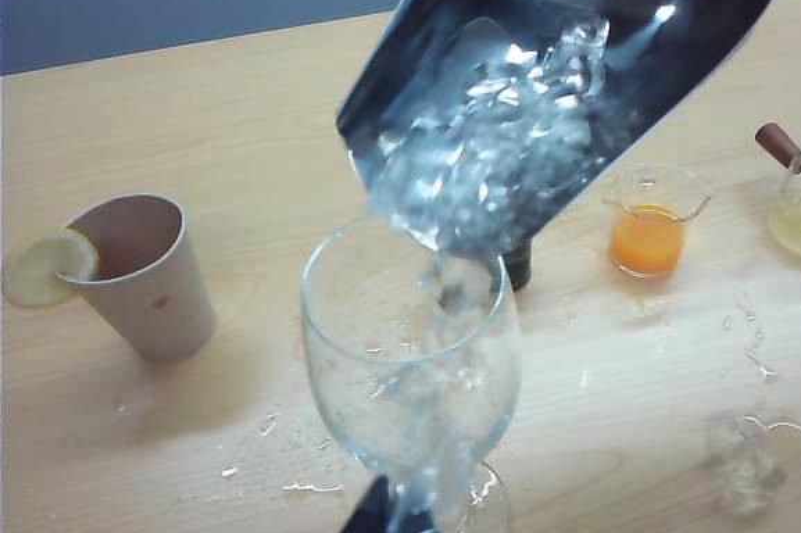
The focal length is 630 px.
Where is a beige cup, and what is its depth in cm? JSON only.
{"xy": [146, 289], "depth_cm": 35.7}
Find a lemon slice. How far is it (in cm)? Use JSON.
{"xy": [50, 254], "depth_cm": 34.1}
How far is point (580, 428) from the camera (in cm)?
37.2
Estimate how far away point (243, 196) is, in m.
0.526
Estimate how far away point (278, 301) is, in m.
0.447
